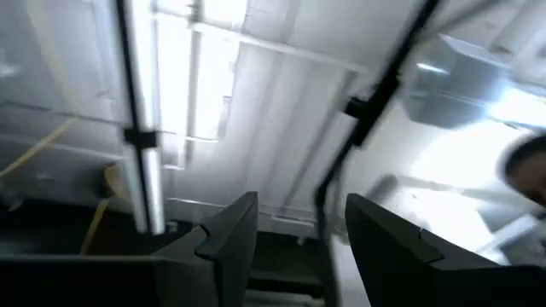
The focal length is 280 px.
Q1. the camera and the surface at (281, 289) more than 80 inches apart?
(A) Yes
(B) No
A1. (A)

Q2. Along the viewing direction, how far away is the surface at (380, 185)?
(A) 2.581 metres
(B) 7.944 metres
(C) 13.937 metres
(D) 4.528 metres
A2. (A)

